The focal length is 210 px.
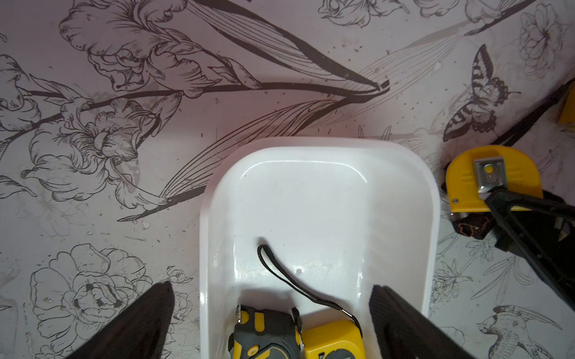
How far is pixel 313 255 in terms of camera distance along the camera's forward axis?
21.7 cm

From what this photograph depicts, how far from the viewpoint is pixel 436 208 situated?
0.159 metres

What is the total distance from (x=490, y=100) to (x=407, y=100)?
9.0cm

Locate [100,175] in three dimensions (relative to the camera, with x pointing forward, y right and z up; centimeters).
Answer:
(17.4, -16.2, 0.3)

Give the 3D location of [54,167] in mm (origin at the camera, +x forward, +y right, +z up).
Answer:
(167, -197, 9)

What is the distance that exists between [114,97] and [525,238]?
1.150 ft

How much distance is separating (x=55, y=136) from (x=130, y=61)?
8.5 centimetres

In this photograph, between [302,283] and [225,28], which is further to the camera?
[302,283]

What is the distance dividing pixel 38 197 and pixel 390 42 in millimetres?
336

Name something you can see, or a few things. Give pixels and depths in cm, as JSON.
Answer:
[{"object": "black strap", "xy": [292, 283], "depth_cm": 21.7}]

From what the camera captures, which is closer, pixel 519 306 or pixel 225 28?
pixel 225 28

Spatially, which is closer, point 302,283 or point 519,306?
point 302,283

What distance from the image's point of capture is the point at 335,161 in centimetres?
20.8

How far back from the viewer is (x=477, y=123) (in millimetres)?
228

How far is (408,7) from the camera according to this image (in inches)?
7.79

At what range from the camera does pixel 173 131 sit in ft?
0.587

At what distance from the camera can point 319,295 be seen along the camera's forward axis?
224 millimetres

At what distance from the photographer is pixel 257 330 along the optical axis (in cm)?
18.7
